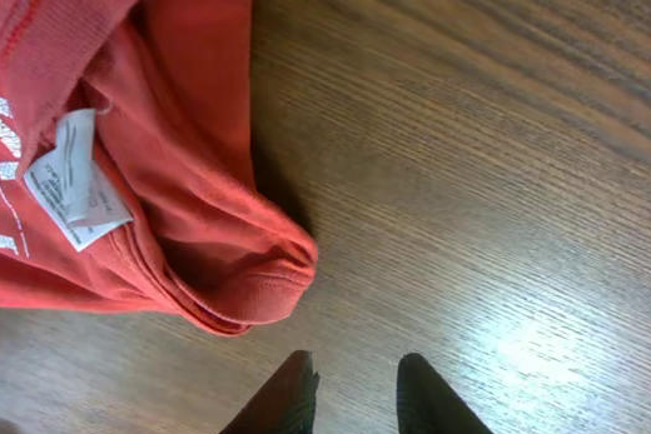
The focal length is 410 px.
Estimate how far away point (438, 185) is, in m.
0.17
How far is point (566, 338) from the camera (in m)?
0.18
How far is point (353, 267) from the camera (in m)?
0.18
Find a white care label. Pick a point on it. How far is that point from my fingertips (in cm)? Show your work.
Where the fingertips would meet: at (353, 372), depth ~ 9.5 cm
White care label: at (73, 181), depth ~ 15.4 cm
Ahead = object depth - fingertip depth = 15.4 - 9.5 = 5.9 cm
Right of the fingertips ~ -10.7 cm
Down from the fingertips ~ -5.1 cm
Distance = sqrt(ahead**2 + right**2 + down**2) = sqrt(5.9**2 + (-10.7)**2 + (-5.1)**2) = 13.2 cm
